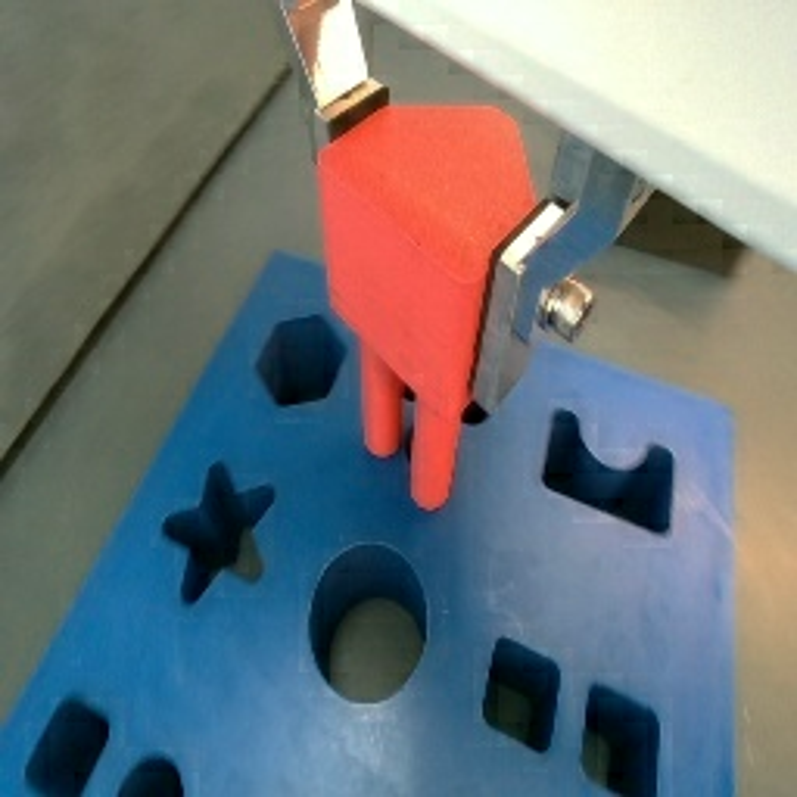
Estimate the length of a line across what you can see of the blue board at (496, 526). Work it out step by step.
Real span ≈ 24.1 cm
Endpoints: (119, 526), (730, 526)
Apparent span = 730 − 119 = 611 px
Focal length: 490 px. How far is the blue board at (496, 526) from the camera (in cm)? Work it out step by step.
Distance = focal length × real span ÷ apparent span = 490 × 24.1 ÷ 611 = 19.3 cm
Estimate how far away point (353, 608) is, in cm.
22.6
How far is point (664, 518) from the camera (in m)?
0.195
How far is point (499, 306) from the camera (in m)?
0.118
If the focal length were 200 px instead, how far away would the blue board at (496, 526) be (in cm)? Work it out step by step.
Distance = focal length × real span ÷ apparent span = 200 × 24.1 ÷ 611 = 7.9 cm
